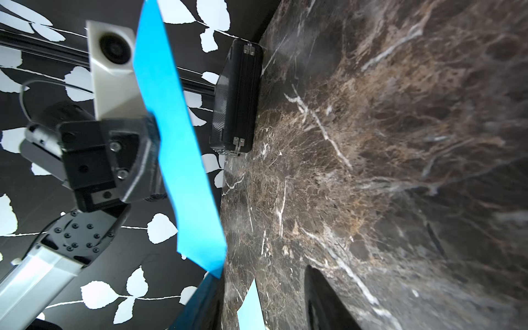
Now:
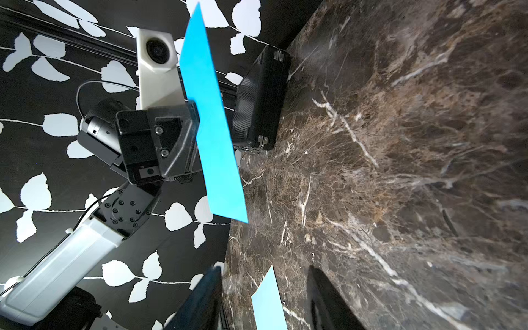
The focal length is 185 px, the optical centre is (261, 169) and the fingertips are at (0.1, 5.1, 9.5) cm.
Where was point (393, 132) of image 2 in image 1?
[366, 126]
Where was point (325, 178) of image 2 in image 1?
[299, 183]
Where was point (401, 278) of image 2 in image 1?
[383, 308]
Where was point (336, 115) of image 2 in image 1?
[307, 110]
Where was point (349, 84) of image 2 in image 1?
[318, 73]
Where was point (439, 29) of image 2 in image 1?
out of view
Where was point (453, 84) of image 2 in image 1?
[431, 61]
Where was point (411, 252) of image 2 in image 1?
[392, 275]
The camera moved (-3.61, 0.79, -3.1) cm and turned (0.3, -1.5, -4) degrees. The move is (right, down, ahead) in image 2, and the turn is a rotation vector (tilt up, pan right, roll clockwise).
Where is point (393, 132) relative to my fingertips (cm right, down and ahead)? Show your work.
In image 1: (366, 126)
Lens distortion: small
Corrected for the turn = (366, 126) rotated by (-0.3, 1.5, 4) degrees = (375, 134)
Disparity in x = 375 - 393 = -18 px
Pixels from centre = 375 - 261 = 114 px
Depth = (focal length * move right - pixels from centre * move ahead) / disparity = (185 * (-3.61) - 114 * (-3.1)) / (-18) = (-667.85 - (-353.4)) / (-18) = -314.45 / (-18) = 17.5 cm
Right of the camera: about 12.6 cm
Down from the camera: about -3.3 cm
From the fingertips = (right, down, depth) - fingertips = (12.6, -3.3, 17.5) - (0.1, 5.1, 9.5) = (12.5, -8.4, 8.0) cm
If I closed now, would that point be between the fingertips? no
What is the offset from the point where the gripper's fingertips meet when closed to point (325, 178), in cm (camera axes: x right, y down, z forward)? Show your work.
In image 1: (299, 183)
Lens distortion: small
Corrected for the turn = (299, 183) rotated by (-0.3, 1.5, 4) degrees = (303, 187)
Disparity in x = 303 - 325 = -22 px
Pixels from centre = 303 - 261 = 42 px
Depth = (focal length * move right - pixels from centre * move ahead) / disparity = (185 * (-3.61) - 42 * (-3.1)) / (-22) = (-667.85 - (-130.2)) / (-22) = -537.65 / (-22) = 24.4 cm
Right of the camera = (x - centre x) * depth / focal length = (325 - 261) * 24.4 / 185 = 8.4 cm
Down from the camera = (y - centre y) * depth / focal length = (178 - 169) * 24.4 / 185 = 1.2 cm
From the fingertips = (right, down, depth) - fingertips = (8.4, 1.2, 24.4) - (0.1, 5.1, 9.5) = (8.3, -3.9, 14.9) cm
If I closed now, would that point be between the fingertips? no
